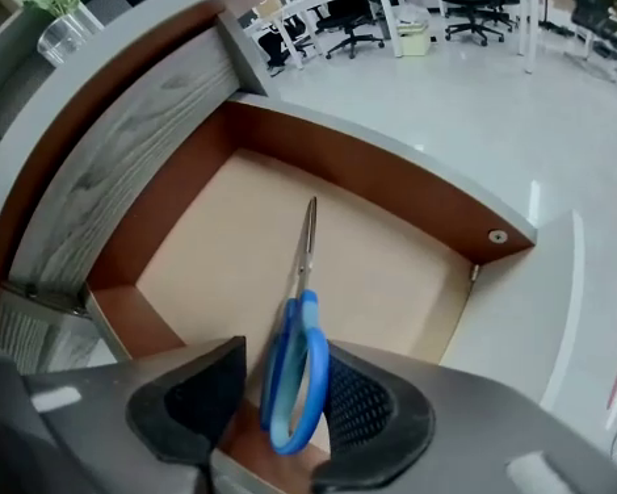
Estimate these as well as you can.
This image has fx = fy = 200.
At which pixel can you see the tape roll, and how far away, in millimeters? can't see any tape roll
